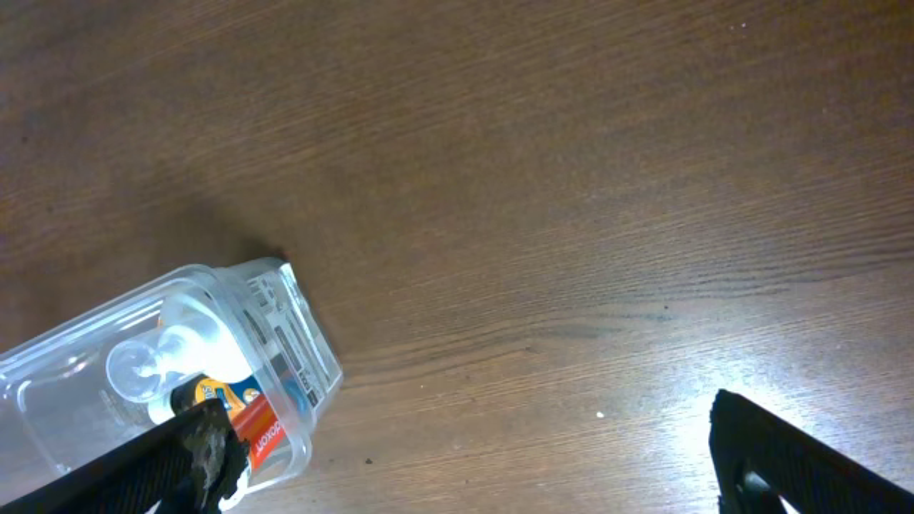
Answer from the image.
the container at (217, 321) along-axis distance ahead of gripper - 14cm
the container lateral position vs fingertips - 13cm left
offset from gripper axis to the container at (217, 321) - 13cm left; 6cm down
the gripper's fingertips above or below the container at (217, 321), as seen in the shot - below
